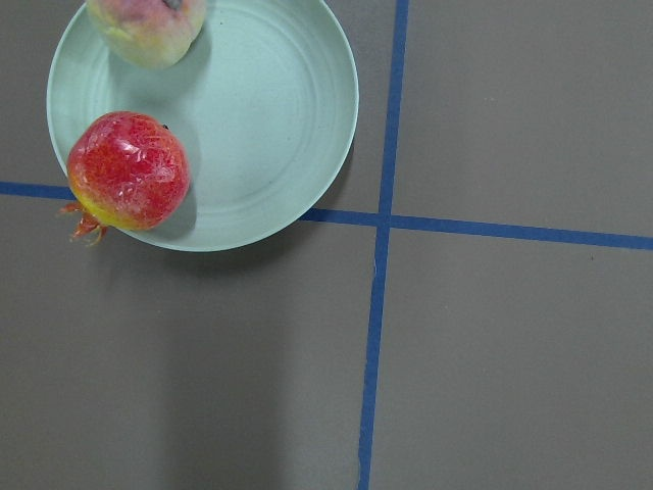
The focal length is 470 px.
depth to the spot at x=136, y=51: 325 millimetres.
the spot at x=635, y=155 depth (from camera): 381 millimetres.
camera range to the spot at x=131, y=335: 369 millimetres.
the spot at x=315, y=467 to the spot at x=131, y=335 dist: 177 millimetres.
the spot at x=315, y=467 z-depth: 365 millimetres.
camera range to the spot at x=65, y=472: 362 millimetres.
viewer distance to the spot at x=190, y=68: 374 millimetres.
